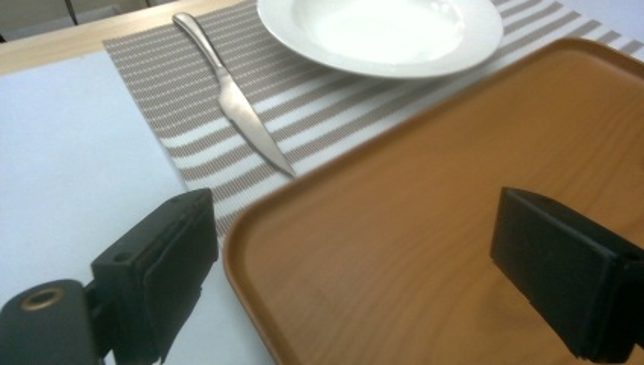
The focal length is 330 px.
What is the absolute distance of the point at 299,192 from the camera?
197 millimetres

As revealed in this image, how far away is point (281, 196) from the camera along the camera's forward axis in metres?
0.19

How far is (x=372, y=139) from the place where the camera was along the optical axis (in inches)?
8.63

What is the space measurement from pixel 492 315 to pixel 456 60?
0.18m

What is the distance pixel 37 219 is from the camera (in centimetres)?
18.5

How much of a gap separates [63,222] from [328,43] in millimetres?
238

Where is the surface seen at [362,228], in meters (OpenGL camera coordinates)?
(0.023, -0.026, -0.190)

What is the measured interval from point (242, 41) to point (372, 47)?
0.12 meters

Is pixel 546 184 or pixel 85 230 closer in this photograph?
pixel 85 230

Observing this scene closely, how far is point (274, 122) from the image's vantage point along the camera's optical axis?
243 millimetres

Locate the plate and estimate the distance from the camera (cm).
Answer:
[380, 29], 31.3 cm

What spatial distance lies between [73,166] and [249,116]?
11.8 centimetres

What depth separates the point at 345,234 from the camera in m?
0.19

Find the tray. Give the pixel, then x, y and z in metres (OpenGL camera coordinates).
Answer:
(441, 198), at (0.074, -0.010, -0.204)

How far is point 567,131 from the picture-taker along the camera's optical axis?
24.7 cm

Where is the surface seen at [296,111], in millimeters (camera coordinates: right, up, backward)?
(-19, 54, -251)

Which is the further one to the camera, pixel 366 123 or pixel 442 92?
pixel 442 92

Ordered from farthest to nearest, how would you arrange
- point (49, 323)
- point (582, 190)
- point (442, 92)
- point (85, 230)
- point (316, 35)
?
point (316, 35), point (442, 92), point (582, 190), point (85, 230), point (49, 323)

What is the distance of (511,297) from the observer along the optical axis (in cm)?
17.0
